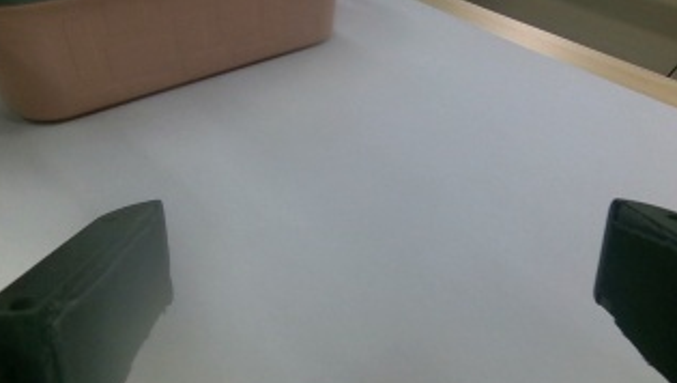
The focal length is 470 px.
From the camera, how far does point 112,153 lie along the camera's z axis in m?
0.266

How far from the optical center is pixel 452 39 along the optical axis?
1.327ft

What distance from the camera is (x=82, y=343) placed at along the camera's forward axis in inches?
2.47

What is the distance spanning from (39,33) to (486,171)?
0.256m

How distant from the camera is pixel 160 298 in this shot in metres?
0.085

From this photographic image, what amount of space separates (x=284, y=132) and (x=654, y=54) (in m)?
1.310

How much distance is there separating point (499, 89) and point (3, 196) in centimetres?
31.9

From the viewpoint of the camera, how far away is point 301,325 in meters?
0.190

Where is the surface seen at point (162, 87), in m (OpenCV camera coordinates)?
(-0.118, -0.070, 0.313)

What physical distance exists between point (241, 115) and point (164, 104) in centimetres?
5.3

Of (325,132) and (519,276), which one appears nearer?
(519,276)

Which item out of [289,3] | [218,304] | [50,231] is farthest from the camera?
[289,3]

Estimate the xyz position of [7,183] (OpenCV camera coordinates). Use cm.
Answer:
(-17.3, -0.4, 24.2)

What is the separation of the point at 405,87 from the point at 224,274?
20.0 centimetres

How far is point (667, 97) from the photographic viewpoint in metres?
0.389

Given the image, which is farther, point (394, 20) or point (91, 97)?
point (394, 20)

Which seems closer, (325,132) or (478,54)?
(325,132)

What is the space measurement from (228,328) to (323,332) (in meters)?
0.038

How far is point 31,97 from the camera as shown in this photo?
268mm

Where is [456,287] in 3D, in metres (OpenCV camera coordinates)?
(0.053, 0.043, 0.208)

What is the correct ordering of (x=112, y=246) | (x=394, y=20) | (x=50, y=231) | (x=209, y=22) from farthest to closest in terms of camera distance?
1. (x=394, y=20)
2. (x=209, y=22)
3. (x=50, y=231)
4. (x=112, y=246)

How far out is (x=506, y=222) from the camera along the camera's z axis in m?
0.240

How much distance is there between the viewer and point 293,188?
25.2cm
